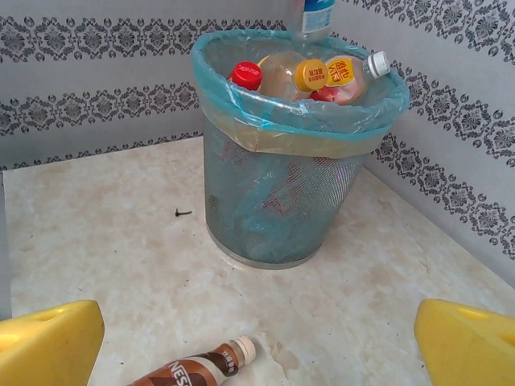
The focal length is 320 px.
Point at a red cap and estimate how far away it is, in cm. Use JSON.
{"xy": [247, 75], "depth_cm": 32.0}
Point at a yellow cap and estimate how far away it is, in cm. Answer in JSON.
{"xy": [311, 74], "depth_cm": 30.9}
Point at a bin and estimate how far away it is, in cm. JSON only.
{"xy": [283, 160], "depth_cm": 34.7}
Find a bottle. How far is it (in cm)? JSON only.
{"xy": [351, 74], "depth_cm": 41.5}
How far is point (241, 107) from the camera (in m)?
0.307
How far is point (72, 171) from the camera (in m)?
0.594
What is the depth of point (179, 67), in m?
0.694
